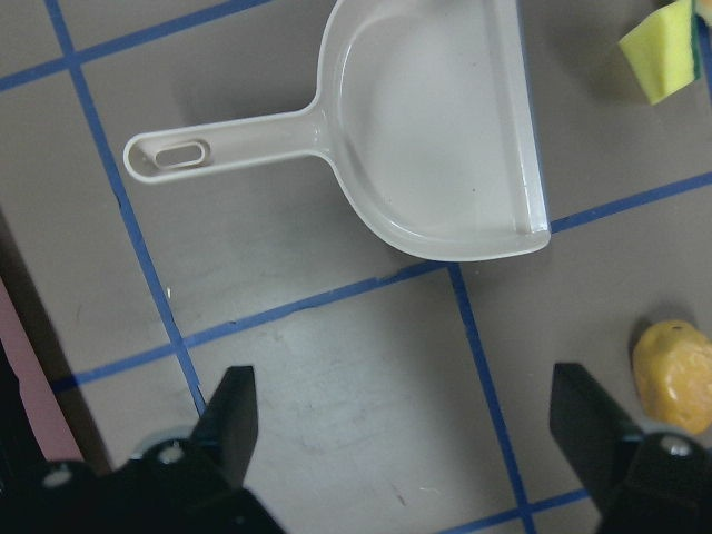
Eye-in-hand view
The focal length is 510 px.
I want the one farther from the camera, the spot at pixel [438, 483] or the spot at pixel [231, 505]. Answer in a sentence.
=> The more distant is the spot at pixel [438, 483].
Need depth of the spot at pixel [255, 260] from the camera. Tell me briefly.
=> 42.9 cm or so.
Estimate how far from the lens the spot at pixel [177, 275] is. Tell me briefly.
=> Approximately 42.9 cm.
Tell me the distance from the camera to the spot at pixel [219, 512]. Answer in a sentence.
=> It's 8.7 cm away.
What distance is the spot at pixel [625, 257] from the camera at? Tell me briefly.
=> 43.0 cm from the camera.
From the spot at pixel [92, 317], how far is the spot at pixel [625, 257]? Tell me briefly.
=> About 44.8 cm, straight-line.
How far back from the lens is the spot at pixel [92, 317]? Tell me briefly.
=> 42.9 cm, roughly.
